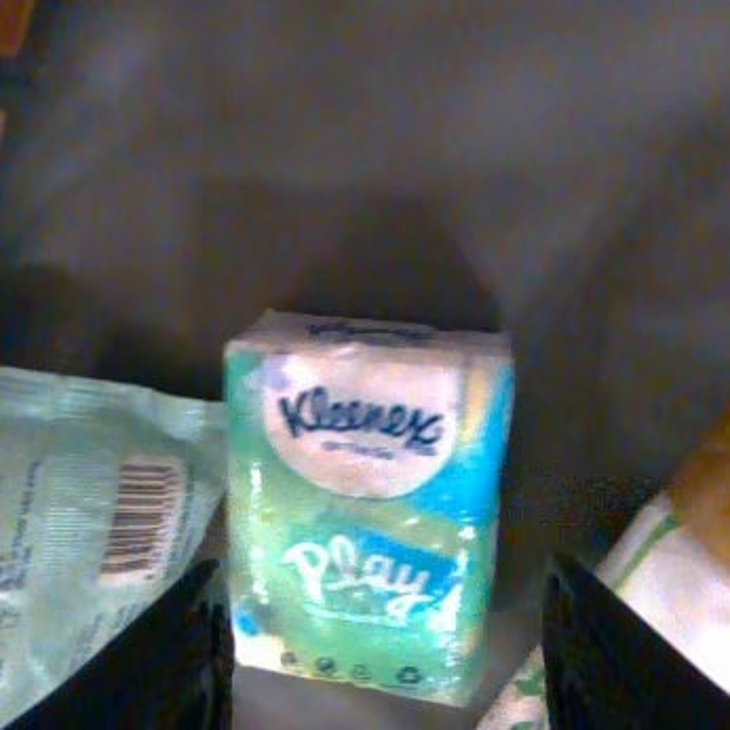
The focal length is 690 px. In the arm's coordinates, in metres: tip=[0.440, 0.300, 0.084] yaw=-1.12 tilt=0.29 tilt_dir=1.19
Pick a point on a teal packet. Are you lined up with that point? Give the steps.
Teal packet: at (20, 486)
Where the gripper would land: (418, 499)
Offset right in the picture ≈ -0.076 m
Offset up in the picture ≈ -0.001 m
Picture right, in the arm's axes = (cos(yaw), sin(yaw)) = (cos(-1.12), sin(-1.12)) = (0.436, -0.900)
Picture up, in the arm's axes = (-sin(yaw), cos(yaw)) = (0.900, 0.436)
Move = offset right * picture right + offset up * picture up = -0.076 * (0.436, -0.900) + (-0.001) * (0.900, 0.436) = (-0.034, 0.068) m
New position = tip + move = (0.440, 0.300) + (-0.034, 0.068) = (0.406, 0.368) m
Length of the move = sqrt((-0.034)^2 + 0.068^2) = 0.076 m
Lined up (within 0.02 m)? 0.076 >= 0.02, so no
